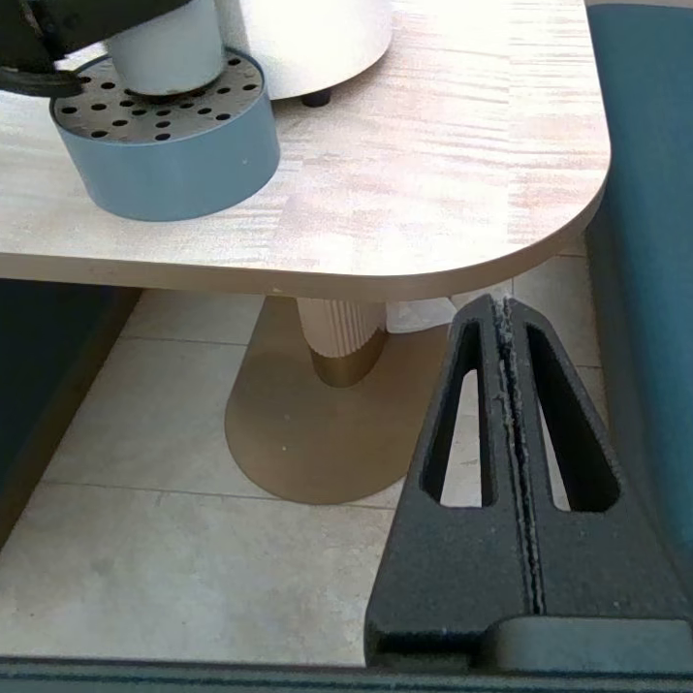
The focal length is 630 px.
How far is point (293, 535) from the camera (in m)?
1.02
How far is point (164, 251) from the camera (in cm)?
34.6
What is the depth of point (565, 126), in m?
0.44
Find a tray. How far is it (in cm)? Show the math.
Position in the image: (167, 170)
Opposite edges: (63, 143), (275, 131)
Size in the image = √((275 − 63)² + (143 − 131)²) = 212 px
True size ≈ 11.4 cm
Distance = focal length × true size / size in the image = 630 × 11.4 / 212 = 33.9 cm
